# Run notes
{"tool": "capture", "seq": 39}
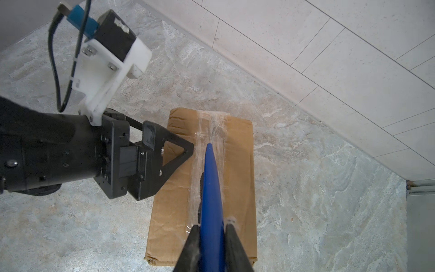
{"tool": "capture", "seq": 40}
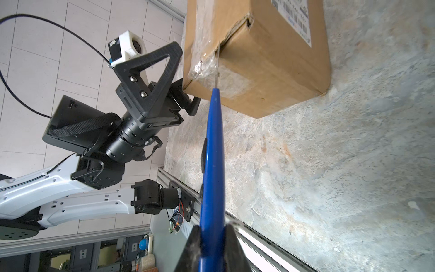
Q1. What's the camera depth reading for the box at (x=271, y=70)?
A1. around 16.2 cm

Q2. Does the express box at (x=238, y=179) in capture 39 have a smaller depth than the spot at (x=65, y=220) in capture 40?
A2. yes

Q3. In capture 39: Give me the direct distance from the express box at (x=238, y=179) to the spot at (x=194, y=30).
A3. around 50.0 cm

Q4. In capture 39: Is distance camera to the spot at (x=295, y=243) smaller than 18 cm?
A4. no

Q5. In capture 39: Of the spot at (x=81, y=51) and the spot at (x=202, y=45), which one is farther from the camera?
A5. the spot at (x=202, y=45)

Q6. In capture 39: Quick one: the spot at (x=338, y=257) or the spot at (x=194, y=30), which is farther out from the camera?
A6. the spot at (x=194, y=30)

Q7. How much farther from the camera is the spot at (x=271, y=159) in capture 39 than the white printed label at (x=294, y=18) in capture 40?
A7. 25.0 cm

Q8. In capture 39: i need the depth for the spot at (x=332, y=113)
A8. around 47.7 cm

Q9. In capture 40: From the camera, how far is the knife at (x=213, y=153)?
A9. around 9.5 cm

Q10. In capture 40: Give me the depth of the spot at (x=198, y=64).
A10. around 17.0 cm

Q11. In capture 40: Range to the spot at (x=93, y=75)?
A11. around 63.8 cm

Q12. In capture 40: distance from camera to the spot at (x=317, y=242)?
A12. around 19.4 cm

